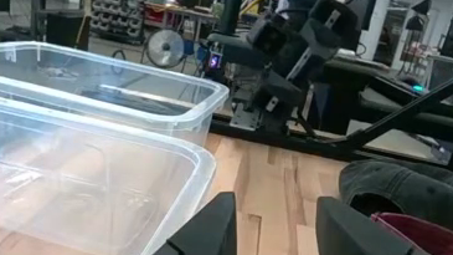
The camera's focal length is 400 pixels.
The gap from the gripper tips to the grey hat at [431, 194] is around 38.4 centimetres.
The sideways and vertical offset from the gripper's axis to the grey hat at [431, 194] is 19.2 centimetres to the right and 14.8 centimetres down.
